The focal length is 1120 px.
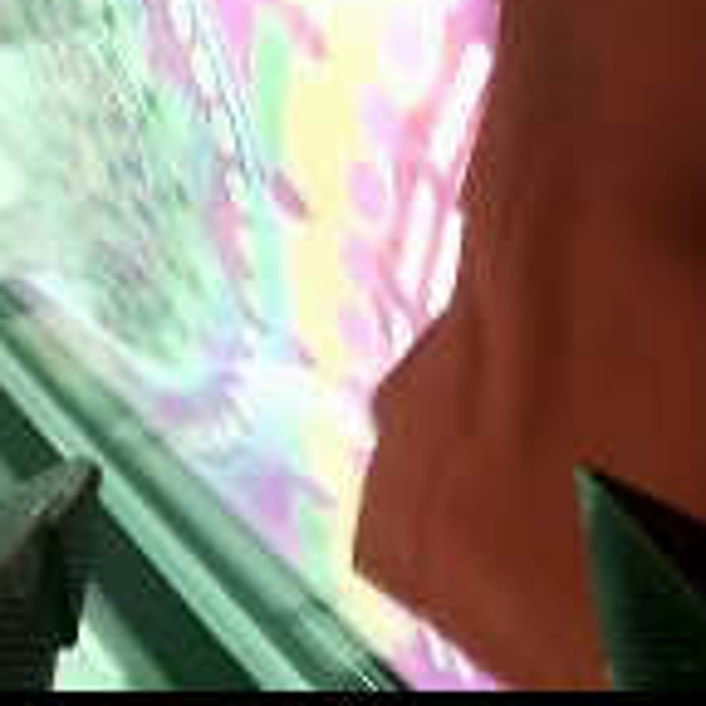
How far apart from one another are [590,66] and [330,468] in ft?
0.68

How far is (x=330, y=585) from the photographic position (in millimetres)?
408

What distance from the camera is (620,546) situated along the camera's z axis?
15.2 centimetres

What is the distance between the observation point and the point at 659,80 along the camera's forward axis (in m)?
0.17

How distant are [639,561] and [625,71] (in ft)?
0.26

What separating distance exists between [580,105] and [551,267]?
0.03 meters

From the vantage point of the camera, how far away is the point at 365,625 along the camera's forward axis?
15.51 inches

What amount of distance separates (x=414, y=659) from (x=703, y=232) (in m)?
0.23

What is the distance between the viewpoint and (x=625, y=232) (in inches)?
7.59

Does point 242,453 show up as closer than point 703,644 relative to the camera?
No

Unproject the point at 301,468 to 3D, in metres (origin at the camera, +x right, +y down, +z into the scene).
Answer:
(-0.018, 0.040, 0.386)

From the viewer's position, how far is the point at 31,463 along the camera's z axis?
0.66 metres

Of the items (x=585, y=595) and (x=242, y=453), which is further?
(x=242, y=453)

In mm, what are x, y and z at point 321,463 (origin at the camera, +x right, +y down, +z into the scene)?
(-11, 36, 370)

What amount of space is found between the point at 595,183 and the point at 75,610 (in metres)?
0.11

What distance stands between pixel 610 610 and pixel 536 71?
0.303 ft

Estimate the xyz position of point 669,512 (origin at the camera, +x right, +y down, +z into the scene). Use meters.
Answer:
(0.041, 0.021, 0.150)

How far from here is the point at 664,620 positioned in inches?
5.46

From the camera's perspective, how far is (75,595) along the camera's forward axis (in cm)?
15.6

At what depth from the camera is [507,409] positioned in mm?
241

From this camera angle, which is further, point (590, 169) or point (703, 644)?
point (590, 169)

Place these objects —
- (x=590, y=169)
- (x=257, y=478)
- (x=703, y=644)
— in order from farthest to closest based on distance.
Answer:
1. (x=257, y=478)
2. (x=590, y=169)
3. (x=703, y=644)

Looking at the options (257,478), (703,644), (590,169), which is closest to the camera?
(703,644)
